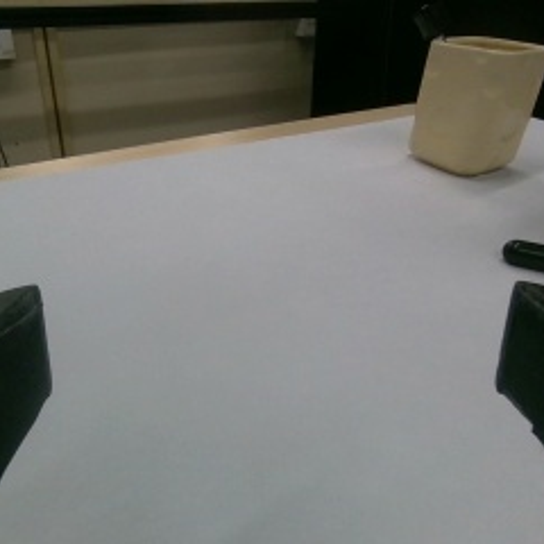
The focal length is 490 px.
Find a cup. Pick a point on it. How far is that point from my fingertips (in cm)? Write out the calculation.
Where the fingertips would meet: pixel (266, 305), depth ≈ 11.4 cm
Cup: pixel (483, 78), depth ≈ 40.5 cm
Ahead = object depth - fingertip depth = 40.5 - 11.4 = 29.1 cm
Right of the fingertips ≈ 20.5 cm
Down from the fingertips ≈ -16.9 cm
Distance = √(ahead² + right² + down²) = √(29.1² + 20.5² + (-16.9)²) = 39.4 cm
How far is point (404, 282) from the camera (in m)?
0.304
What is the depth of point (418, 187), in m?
0.431
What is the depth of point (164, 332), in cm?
25.8
